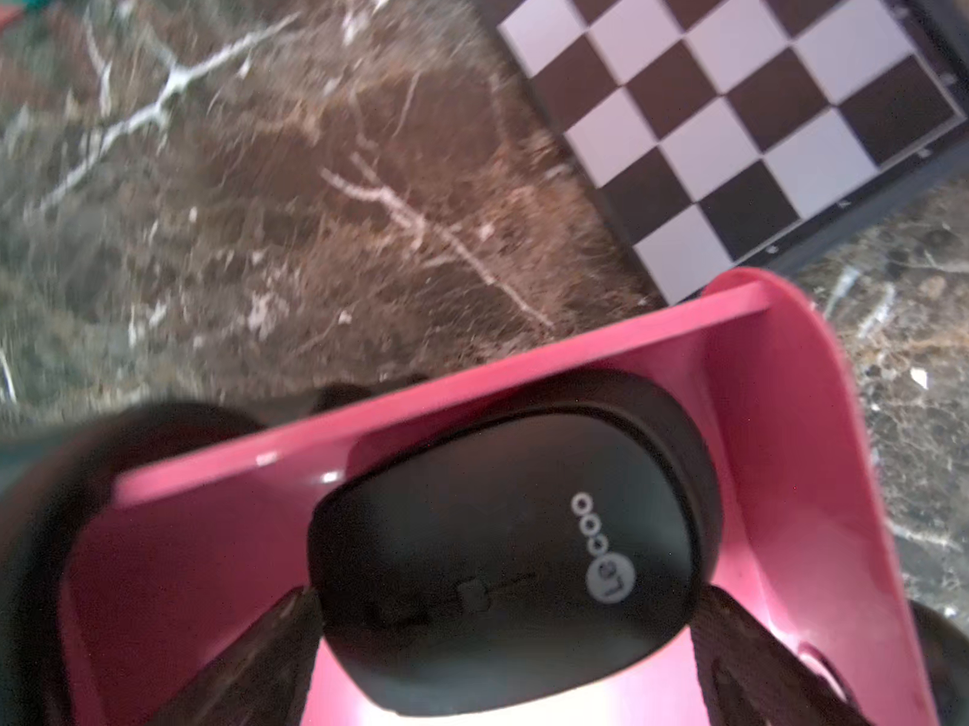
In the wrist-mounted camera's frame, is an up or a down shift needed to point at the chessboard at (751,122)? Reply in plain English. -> Direction: up.
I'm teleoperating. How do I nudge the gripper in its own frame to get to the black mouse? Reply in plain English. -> Estimate: 0.2 centimetres right, 2.0 centimetres up and 0.5 centimetres back.
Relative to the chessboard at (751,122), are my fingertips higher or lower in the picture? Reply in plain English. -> The fingertips are lower in the picture.
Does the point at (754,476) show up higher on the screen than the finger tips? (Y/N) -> Y.
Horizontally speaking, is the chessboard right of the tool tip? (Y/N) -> Y
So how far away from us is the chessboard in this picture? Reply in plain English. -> I'd say 15.7 centimetres.
